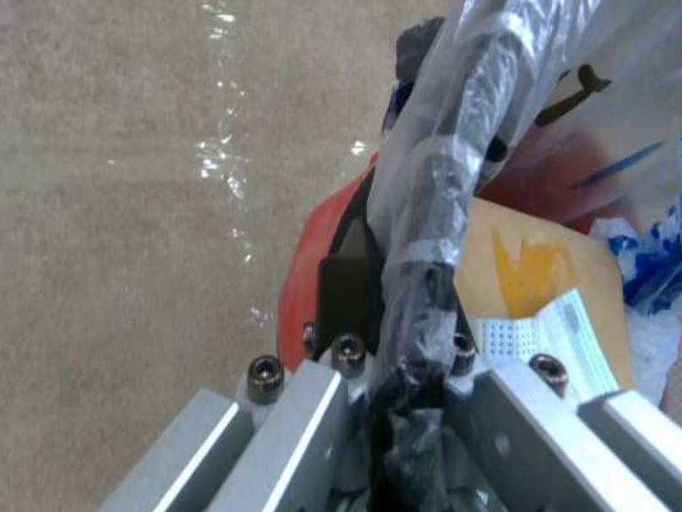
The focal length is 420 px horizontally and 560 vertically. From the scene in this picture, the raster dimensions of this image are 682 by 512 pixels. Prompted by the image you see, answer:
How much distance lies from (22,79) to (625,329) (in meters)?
0.528

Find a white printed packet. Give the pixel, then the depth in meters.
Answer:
[558,334], 0.179 meters

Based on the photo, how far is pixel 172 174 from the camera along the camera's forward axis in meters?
0.448

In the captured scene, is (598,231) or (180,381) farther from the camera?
(180,381)

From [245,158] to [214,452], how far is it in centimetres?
44.1

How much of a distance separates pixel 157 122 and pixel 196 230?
0.344 ft

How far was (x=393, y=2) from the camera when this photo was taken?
69.9 centimetres

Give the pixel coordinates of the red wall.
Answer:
(313, 274)

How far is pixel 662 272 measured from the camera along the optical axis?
19.5 cm

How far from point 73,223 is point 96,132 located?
0.263ft

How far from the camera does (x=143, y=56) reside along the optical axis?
47.2 cm

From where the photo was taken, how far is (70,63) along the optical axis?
1.425 feet

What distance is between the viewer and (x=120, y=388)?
0.372m

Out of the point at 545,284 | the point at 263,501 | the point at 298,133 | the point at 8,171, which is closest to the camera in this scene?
the point at 263,501

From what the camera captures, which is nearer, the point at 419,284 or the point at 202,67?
the point at 419,284

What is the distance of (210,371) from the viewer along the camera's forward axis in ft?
1.338

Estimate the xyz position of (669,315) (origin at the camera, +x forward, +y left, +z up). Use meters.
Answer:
(0.209, -0.166, -0.023)

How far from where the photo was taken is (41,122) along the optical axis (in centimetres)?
40.6

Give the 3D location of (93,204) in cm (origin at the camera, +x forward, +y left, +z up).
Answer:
(40.6, 24.5, 3.8)
